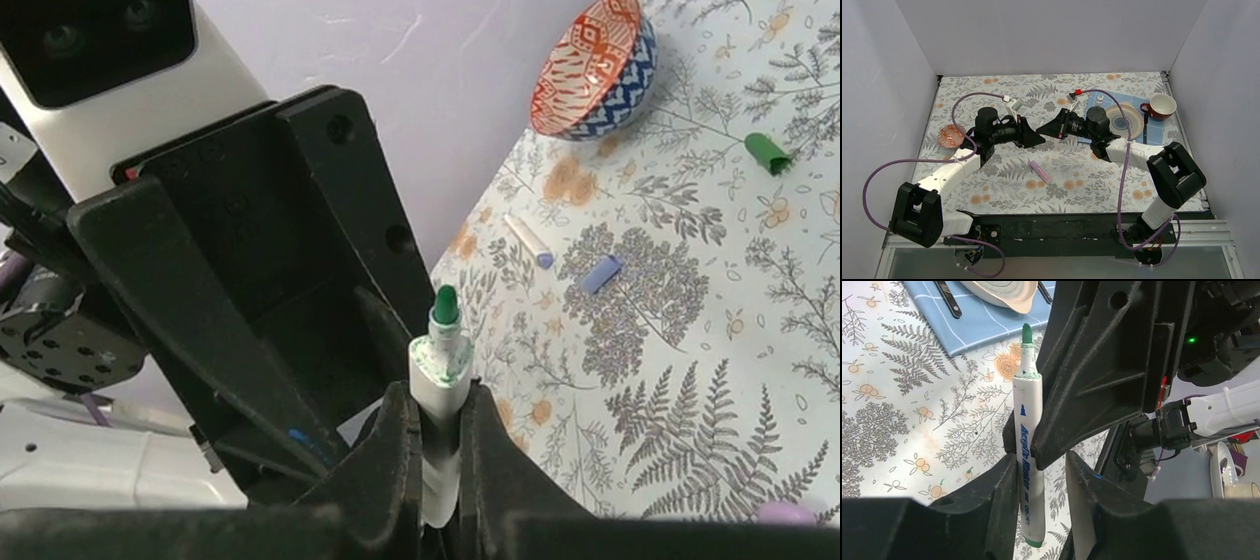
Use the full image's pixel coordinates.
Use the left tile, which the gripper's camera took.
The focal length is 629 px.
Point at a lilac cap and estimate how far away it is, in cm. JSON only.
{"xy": [599, 270], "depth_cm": 44.5}
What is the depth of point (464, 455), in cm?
10.0
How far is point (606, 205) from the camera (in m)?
0.480
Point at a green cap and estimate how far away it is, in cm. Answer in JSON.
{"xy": [765, 150], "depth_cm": 35.8}
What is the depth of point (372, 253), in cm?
16.6
